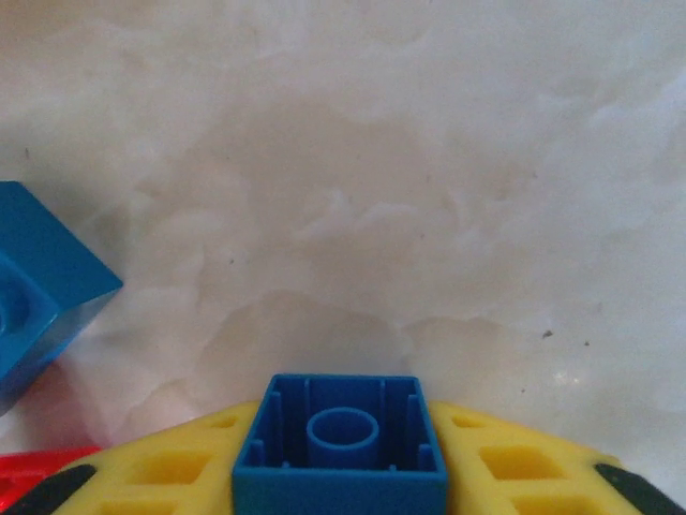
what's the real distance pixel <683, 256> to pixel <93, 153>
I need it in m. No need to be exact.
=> 0.12 m.
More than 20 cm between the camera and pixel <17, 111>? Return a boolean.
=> False
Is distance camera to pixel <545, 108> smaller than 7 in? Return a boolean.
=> True
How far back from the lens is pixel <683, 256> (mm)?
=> 82 mm.
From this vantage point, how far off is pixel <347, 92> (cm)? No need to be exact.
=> 8 cm.
